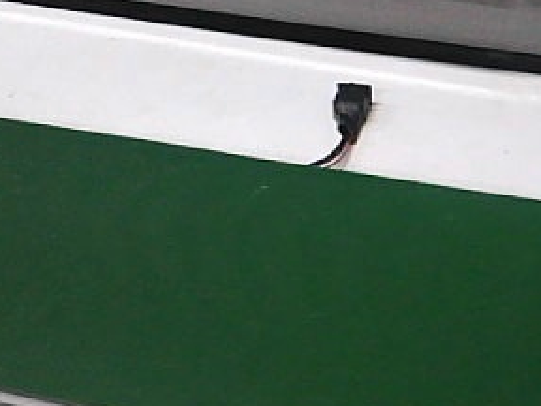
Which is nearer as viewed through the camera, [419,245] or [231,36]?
[419,245]

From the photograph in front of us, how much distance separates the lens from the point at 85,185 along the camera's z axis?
18.04 inches

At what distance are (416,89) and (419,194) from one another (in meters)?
0.17

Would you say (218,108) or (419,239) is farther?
(218,108)

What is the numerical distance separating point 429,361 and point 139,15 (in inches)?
15.69

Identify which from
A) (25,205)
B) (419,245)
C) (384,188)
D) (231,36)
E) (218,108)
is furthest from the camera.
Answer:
(231,36)

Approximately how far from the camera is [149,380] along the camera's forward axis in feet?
1.22

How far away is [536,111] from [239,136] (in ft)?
0.59

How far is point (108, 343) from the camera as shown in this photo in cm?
38.8

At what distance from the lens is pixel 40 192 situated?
1.507ft

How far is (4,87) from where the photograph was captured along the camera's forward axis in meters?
0.64

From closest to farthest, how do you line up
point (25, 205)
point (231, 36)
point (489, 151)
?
point (25, 205), point (489, 151), point (231, 36)

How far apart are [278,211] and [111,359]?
100 millimetres

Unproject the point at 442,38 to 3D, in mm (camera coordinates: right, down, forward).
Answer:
(109, -104, 589)

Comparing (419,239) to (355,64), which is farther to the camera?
(355,64)

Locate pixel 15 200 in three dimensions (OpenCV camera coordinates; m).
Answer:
(-0.120, -0.001, 0.459)

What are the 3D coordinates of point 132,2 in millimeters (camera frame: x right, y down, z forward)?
(-94, -137, 671)

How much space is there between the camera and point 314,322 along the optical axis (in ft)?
1.24

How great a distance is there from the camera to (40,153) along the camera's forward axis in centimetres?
47.9

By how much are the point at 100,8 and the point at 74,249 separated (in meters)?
0.30

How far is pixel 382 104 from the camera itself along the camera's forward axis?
0.57 m

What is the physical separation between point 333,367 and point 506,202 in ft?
0.37

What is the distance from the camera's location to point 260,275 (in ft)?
1.32
